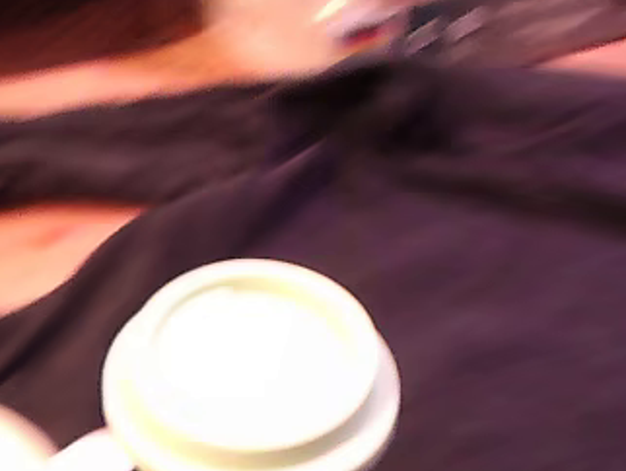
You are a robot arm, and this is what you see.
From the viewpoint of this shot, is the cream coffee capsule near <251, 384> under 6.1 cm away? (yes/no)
no
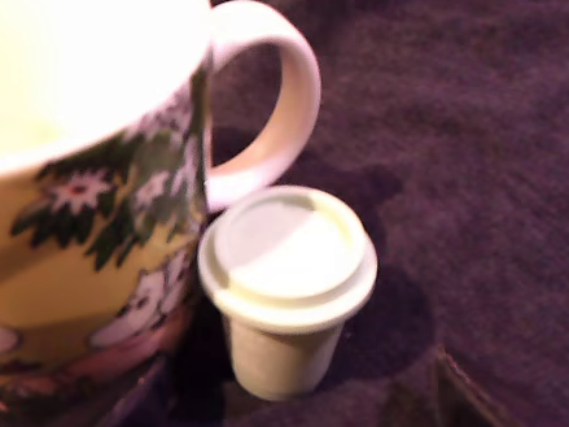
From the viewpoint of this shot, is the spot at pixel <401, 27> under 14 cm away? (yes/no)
no
